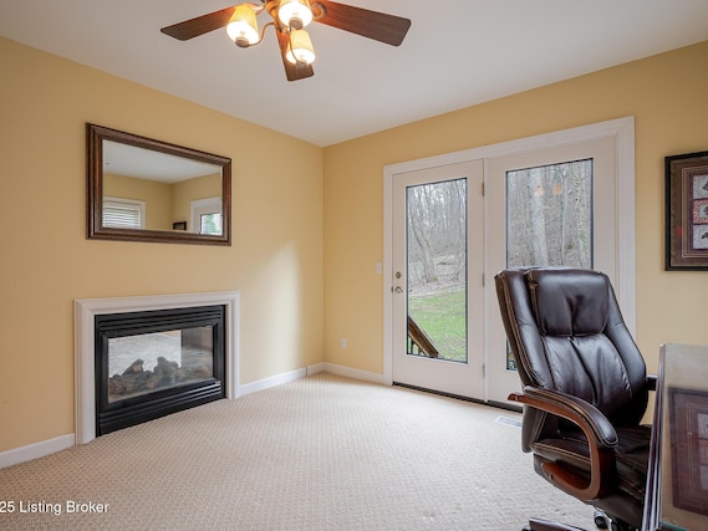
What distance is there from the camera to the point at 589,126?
2.59 metres

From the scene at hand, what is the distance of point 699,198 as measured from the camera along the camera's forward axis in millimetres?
2189

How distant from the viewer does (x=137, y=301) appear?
9.13ft

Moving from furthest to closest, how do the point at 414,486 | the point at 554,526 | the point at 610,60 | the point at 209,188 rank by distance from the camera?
the point at 209,188
the point at 610,60
the point at 414,486
the point at 554,526

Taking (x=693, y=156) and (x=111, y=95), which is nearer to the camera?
(x=693, y=156)

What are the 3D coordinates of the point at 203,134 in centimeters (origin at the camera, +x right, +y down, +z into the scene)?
(-127, -110, 324)

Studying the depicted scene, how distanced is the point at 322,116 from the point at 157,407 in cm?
275

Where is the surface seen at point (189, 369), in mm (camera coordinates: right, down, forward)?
(-1379, 880, 3229)

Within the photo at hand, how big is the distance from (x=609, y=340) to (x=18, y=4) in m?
3.33

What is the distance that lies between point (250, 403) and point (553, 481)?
254 cm

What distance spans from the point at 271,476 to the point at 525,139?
2.89 meters

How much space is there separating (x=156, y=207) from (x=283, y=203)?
1.24 meters

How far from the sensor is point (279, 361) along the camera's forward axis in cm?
381

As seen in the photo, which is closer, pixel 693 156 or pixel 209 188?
pixel 693 156

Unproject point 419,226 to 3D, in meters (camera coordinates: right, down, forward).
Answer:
(0.62, -0.36, 3.53)

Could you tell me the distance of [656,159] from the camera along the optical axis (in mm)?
2352

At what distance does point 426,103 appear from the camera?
10.3ft

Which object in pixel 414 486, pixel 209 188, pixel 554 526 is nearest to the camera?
pixel 554 526

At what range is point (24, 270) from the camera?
235 cm

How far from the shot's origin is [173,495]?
1.95 metres

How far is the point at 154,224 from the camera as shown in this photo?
2.90 m

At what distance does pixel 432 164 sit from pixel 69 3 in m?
2.62
